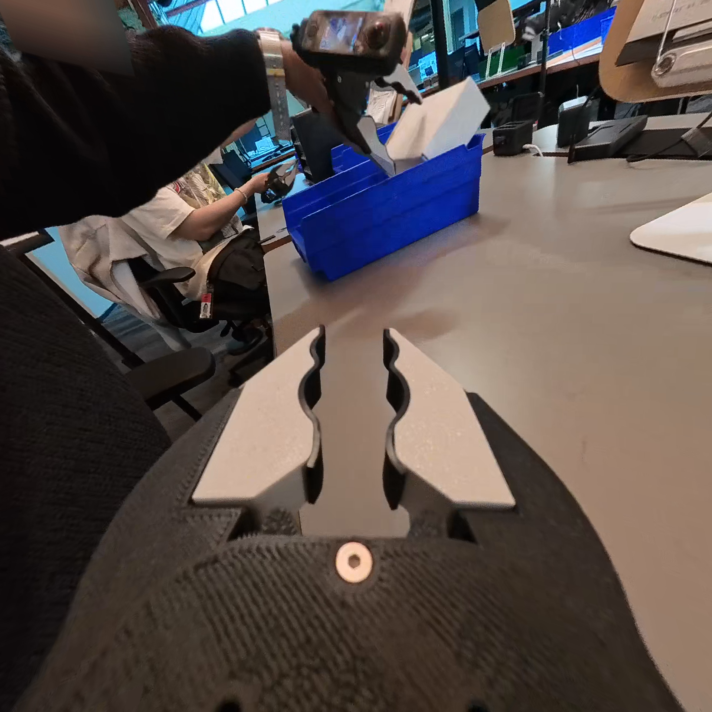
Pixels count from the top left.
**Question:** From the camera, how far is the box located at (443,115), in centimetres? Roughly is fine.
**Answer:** 40 cm

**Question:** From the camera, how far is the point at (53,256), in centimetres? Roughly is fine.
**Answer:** 309 cm

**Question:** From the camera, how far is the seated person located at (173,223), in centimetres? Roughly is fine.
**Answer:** 100 cm

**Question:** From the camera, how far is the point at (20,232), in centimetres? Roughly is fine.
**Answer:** 29 cm

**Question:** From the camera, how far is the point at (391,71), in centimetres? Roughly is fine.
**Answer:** 30 cm

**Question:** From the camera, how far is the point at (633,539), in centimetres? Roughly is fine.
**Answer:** 14 cm

